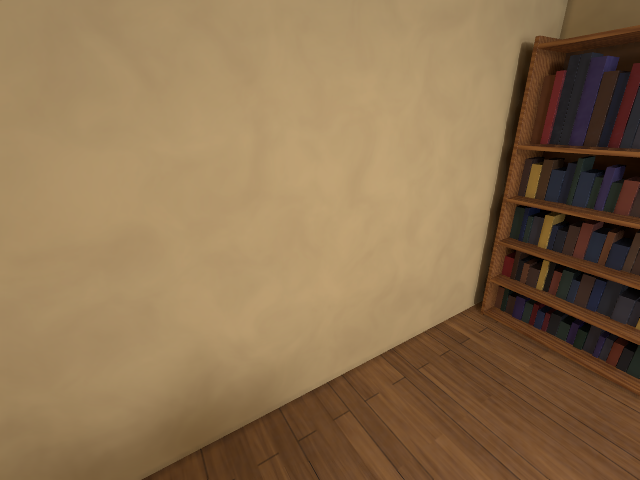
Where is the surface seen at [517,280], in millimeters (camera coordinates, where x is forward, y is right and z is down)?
(2729, 1766, 362)

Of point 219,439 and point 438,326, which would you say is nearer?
point 219,439

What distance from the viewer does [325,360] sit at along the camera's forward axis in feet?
7.179

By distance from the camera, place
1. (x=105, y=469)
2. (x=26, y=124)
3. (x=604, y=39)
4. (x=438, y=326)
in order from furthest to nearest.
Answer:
(x=438, y=326) → (x=604, y=39) → (x=105, y=469) → (x=26, y=124)

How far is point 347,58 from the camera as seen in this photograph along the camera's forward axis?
156.3cm

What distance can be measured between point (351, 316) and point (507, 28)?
228.2 cm

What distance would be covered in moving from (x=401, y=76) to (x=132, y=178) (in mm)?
1516

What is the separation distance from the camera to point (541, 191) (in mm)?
2410

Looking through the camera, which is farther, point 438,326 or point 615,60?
point 438,326

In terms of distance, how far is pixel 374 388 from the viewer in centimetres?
220.8

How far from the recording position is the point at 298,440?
1872 millimetres

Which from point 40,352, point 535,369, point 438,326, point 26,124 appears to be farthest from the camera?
point 438,326

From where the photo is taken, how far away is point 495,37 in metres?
2.078

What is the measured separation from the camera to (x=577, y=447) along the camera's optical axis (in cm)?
178.1

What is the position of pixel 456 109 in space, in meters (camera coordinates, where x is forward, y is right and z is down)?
(2.096, 0.938, -0.896)

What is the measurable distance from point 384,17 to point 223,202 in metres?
1.279

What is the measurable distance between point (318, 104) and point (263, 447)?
199.1cm

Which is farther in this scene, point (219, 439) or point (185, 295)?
point (219, 439)

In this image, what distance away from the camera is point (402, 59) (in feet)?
5.707

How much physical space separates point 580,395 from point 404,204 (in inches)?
70.34

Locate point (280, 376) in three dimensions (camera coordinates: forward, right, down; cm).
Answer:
(200.6, -26.0, 89.7)

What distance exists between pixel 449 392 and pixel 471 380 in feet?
0.733

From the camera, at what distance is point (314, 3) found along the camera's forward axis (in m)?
1.396
